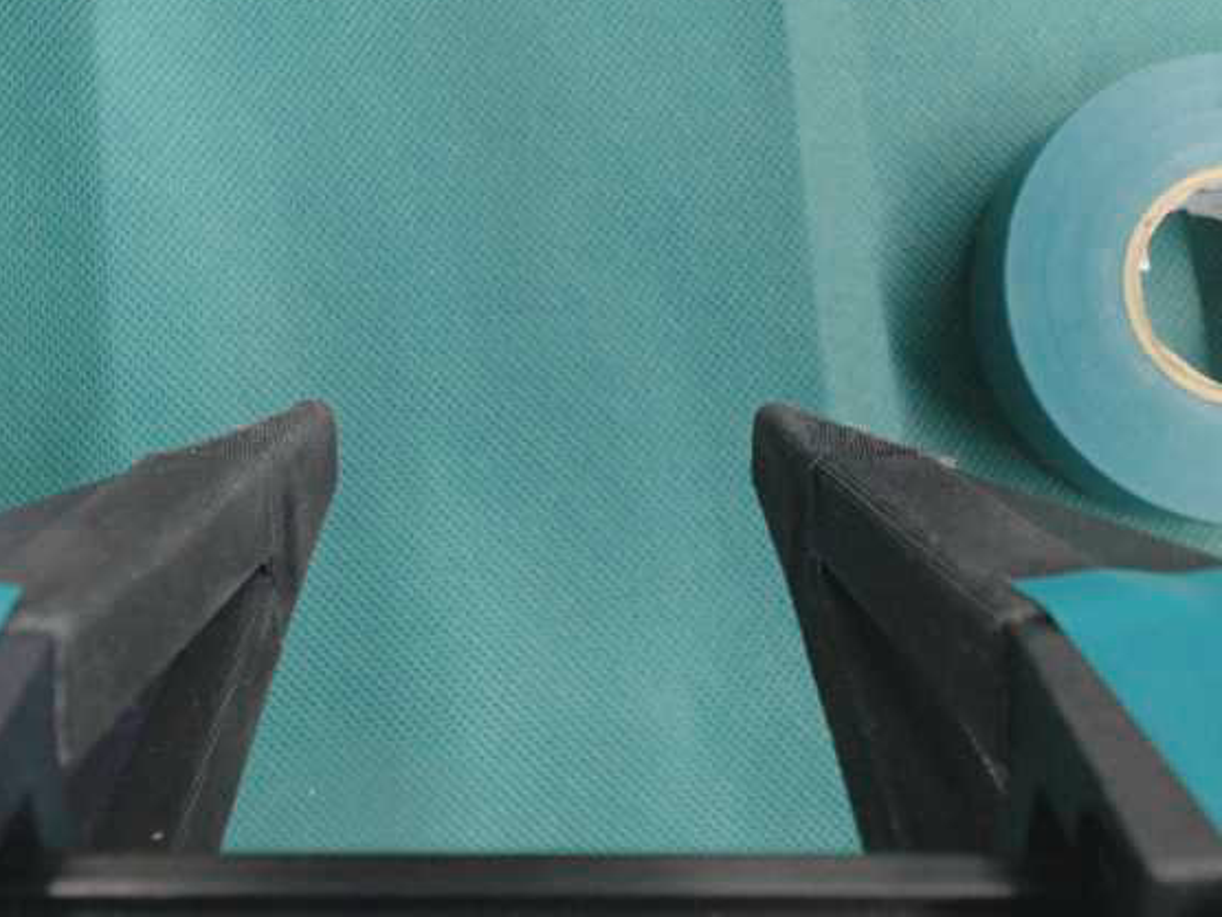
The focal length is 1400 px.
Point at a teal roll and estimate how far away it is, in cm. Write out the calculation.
Location: (1080, 302)
Edge pixels: (1097, 93), (1097, 495)
Size in pixels = 495 - 93 = 402 px
True size ~ 6.1 cm
Depth = focal length * true size / size in pixels = 1400 * 6.1 / 402 = 21.2 cm
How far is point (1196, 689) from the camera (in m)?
0.088
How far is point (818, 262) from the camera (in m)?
0.229
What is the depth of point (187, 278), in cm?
22.9
